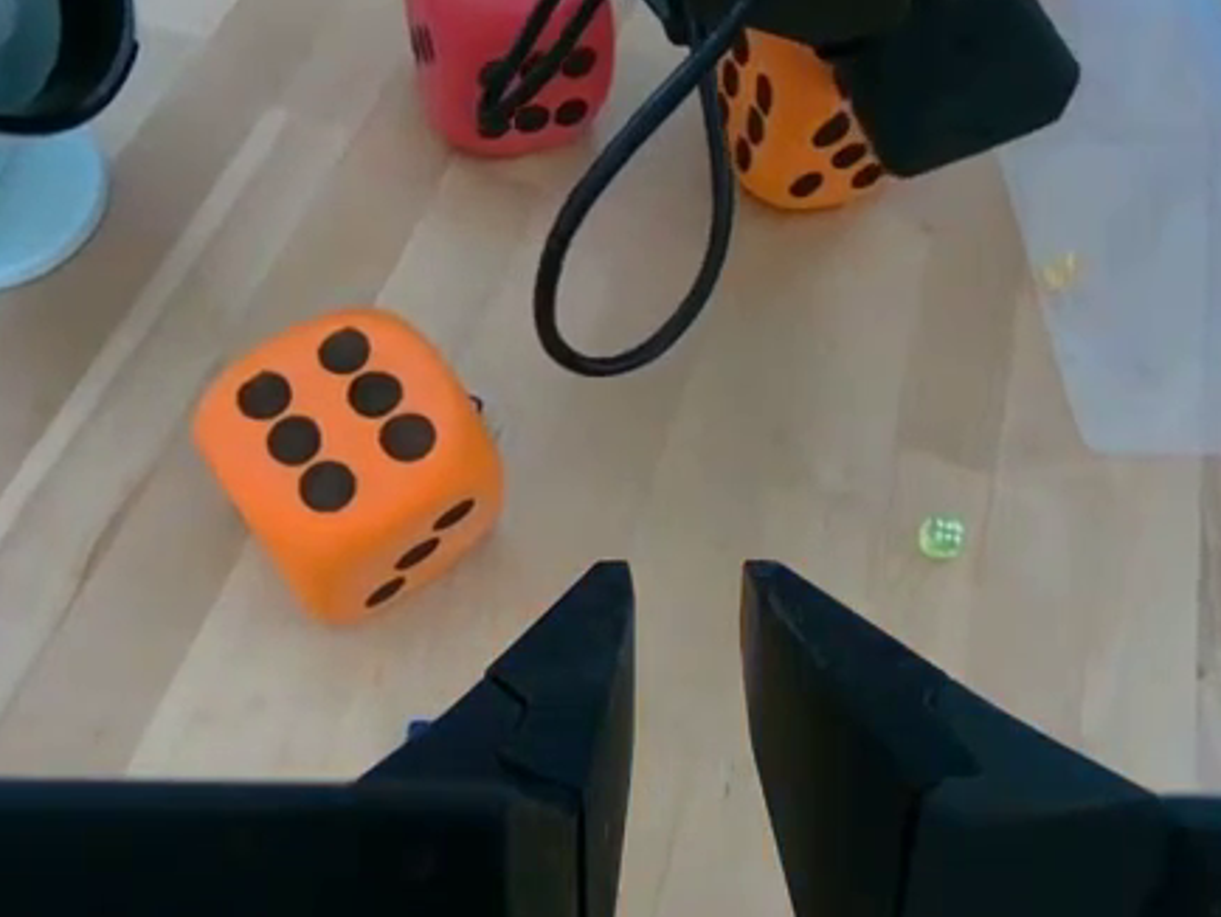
Hey, quick question: would the orange die seen at (341, 434) be narrow enough for the gripper if the fingers open to 6 inches? (Y/N)
=> Y.
In this wrist photo, which way must the orange die seen at (341, 434) be shifted sideways to sit at the horizontal centre?
=> Right.
